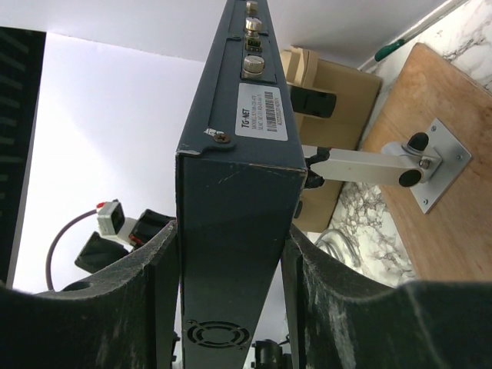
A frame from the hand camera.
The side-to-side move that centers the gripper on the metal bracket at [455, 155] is 27.0 cm to the right.
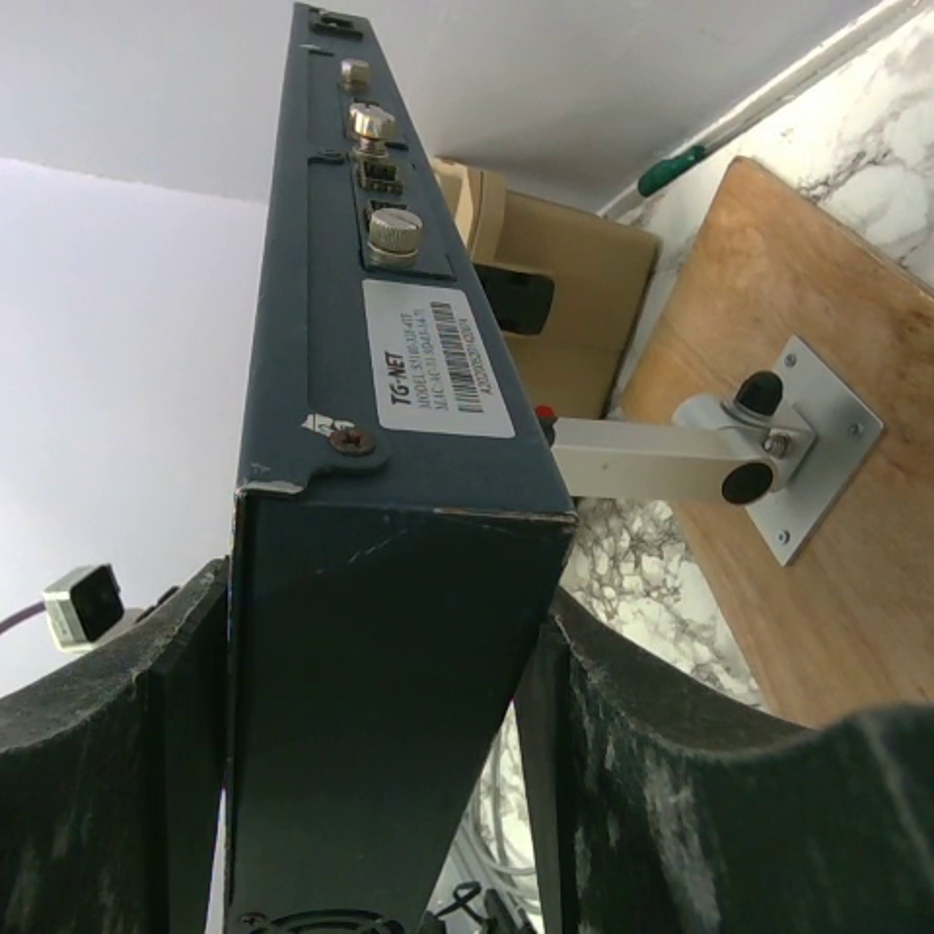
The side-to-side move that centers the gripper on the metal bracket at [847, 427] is 23.5 cm to the right.
